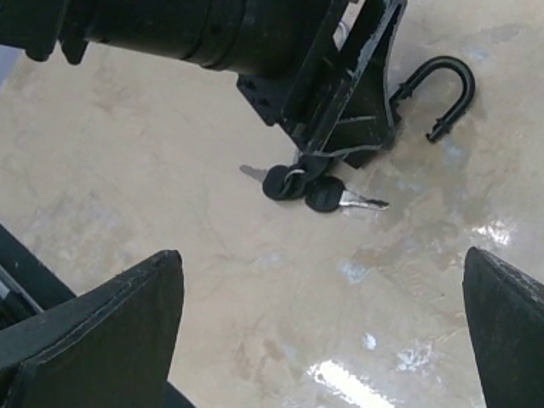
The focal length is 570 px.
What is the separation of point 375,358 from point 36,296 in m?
0.36

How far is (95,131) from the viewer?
1.911 feet

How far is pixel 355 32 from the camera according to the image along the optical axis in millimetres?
296

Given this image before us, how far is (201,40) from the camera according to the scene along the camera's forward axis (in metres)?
0.27

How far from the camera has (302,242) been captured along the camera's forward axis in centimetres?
40.6

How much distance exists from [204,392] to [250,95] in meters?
0.22

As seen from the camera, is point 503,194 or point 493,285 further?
point 503,194

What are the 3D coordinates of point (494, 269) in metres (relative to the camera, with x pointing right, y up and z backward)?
(0.049, -0.014, -0.121)

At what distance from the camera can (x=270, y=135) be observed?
453mm

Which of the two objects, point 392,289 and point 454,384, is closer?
point 454,384

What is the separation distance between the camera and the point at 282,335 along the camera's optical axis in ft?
1.29

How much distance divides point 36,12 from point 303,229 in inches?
9.27

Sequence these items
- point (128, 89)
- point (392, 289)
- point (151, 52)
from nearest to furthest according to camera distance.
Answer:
1. point (151, 52)
2. point (392, 289)
3. point (128, 89)

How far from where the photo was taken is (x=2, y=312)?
0.56 m

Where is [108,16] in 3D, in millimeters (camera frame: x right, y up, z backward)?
(-69, 80, -245)

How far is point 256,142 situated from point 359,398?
0.21 m

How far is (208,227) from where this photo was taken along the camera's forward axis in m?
0.46

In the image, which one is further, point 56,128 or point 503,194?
point 56,128

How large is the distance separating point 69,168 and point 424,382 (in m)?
0.42

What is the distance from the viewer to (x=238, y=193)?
453 millimetres

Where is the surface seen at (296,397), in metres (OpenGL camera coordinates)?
(0.017, -0.127, -0.373)

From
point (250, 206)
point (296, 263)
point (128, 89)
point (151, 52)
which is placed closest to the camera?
point (151, 52)

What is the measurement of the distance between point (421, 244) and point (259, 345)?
0.14 metres
